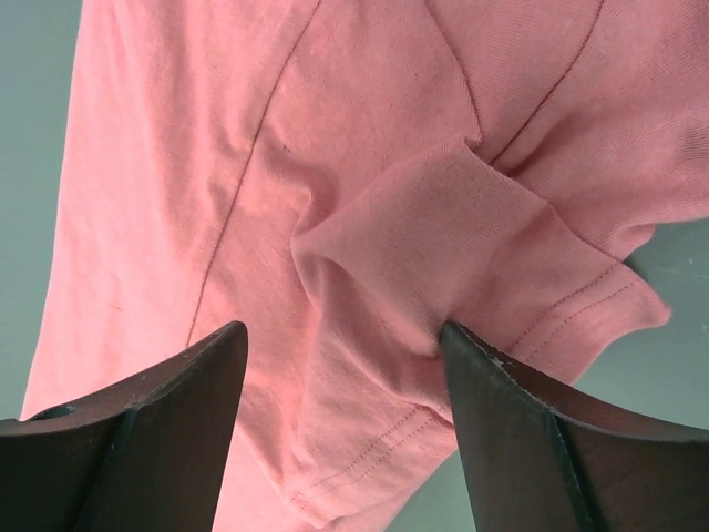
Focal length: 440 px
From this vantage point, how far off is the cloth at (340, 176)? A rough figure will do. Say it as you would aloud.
fifteen centimetres
